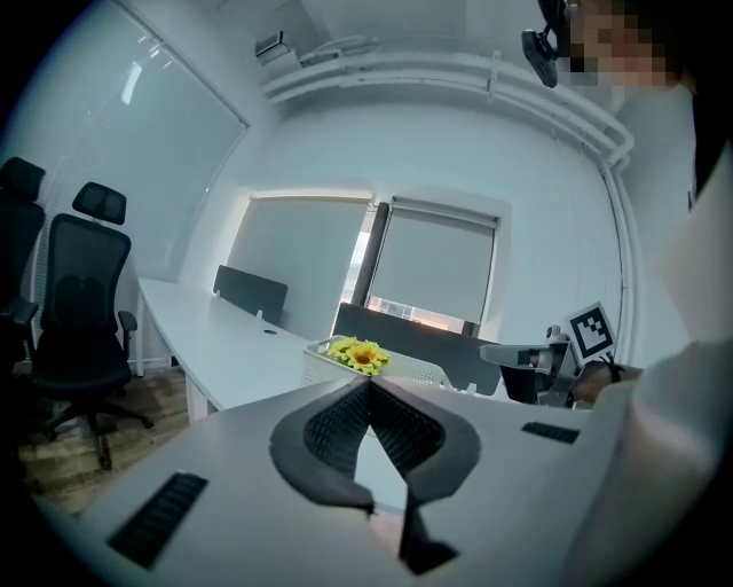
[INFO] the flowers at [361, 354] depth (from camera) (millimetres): 434
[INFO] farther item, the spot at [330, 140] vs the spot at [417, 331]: spot at [330, 140]
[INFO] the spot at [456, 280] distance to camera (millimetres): 948
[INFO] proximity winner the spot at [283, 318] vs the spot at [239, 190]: spot at [283, 318]
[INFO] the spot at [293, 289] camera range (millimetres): 1120
